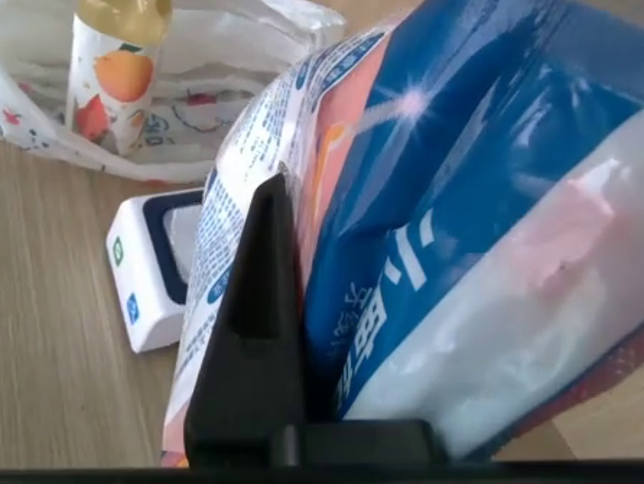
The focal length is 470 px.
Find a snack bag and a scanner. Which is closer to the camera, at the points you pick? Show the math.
Snack bag: pixel (480, 224), depth ~ 5.2 cm
Scanner: pixel (155, 265), depth ~ 30.2 cm
Depths: 5.2 < 30.2
Closer: snack bag
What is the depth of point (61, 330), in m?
0.31
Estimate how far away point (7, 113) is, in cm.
34.2
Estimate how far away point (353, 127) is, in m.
0.07
